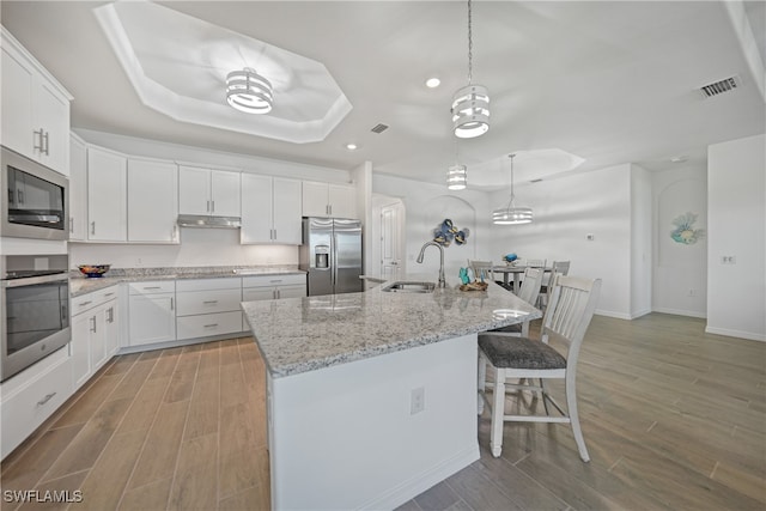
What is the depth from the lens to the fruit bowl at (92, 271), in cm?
329.9
